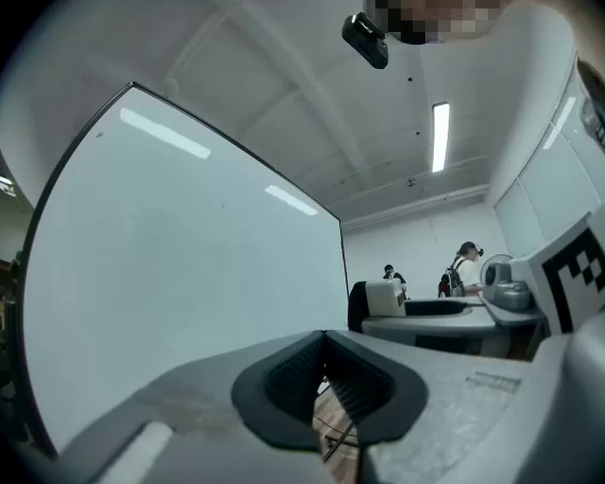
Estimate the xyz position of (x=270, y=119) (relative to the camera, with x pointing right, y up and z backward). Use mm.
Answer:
(-521, 1882, -2142)

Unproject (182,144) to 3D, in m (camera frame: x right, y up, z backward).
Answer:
(-0.360, 0.289, -0.382)

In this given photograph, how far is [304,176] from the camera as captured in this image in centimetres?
318.3

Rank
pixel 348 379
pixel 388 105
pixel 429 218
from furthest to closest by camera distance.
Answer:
1. pixel 429 218
2. pixel 388 105
3. pixel 348 379

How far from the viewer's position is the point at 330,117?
81.96 inches

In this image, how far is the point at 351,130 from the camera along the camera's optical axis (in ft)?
7.395

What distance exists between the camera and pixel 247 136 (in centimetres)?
239.3

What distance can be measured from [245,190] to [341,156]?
8.992ft

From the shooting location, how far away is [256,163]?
616 mm

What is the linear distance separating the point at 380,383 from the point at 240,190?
1.944 ft

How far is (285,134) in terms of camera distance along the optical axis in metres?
2.381

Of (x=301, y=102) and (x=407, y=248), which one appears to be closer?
(x=301, y=102)

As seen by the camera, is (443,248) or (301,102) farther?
(443,248)

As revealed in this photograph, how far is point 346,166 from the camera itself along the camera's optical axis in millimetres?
2907

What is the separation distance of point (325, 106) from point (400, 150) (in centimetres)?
159.7

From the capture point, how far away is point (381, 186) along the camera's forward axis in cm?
326.1

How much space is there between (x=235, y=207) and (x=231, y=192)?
5.7cm

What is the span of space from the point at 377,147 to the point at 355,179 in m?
0.821

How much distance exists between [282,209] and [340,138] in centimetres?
244.6

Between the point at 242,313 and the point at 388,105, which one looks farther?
the point at 388,105

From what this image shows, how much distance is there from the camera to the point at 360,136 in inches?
91.94

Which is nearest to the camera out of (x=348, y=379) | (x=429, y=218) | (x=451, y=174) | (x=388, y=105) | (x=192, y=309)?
(x=348, y=379)

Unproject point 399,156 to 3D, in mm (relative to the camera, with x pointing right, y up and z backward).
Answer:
(1831, 1670, -2578)
